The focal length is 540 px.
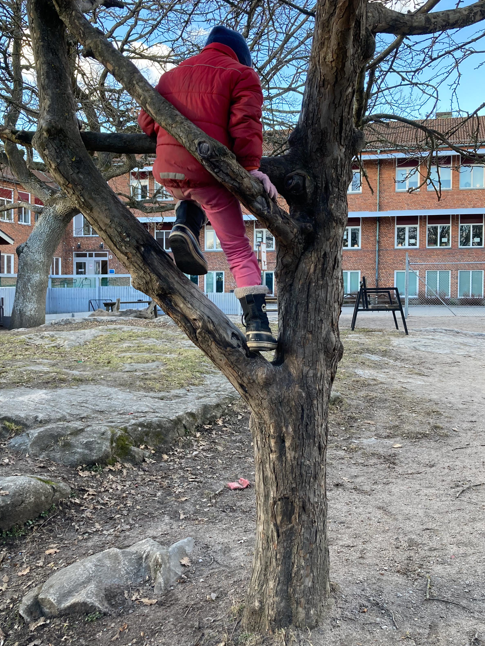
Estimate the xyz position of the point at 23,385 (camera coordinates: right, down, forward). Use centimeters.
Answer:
(-260, 74, 631)

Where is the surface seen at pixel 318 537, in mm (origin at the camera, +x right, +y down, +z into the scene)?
(375, 1062, 2710)

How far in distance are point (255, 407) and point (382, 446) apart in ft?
12.3

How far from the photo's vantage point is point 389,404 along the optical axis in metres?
7.40

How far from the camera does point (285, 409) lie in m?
2.50

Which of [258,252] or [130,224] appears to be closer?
[130,224]

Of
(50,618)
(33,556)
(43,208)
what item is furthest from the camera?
(43,208)

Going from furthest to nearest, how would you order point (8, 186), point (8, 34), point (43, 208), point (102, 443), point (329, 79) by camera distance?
point (8, 186), point (43, 208), point (8, 34), point (102, 443), point (329, 79)

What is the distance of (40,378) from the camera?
6739 mm

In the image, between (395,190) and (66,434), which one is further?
(395,190)

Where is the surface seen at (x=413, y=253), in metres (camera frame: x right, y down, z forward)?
(10.31, -4.25, 32.65)

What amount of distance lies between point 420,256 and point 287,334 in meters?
32.1

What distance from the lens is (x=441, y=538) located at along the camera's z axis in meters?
3.67

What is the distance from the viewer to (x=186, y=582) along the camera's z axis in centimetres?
320

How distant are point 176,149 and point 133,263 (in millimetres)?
530

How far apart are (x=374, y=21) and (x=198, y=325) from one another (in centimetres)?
165

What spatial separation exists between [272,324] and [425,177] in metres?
9.58

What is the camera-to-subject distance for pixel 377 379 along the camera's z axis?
342 inches

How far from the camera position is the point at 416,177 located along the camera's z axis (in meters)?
33.4

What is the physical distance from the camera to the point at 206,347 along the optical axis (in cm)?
240

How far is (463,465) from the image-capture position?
5.26 m

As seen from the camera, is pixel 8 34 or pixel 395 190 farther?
pixel 395 190

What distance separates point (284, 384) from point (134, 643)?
5.03 feet
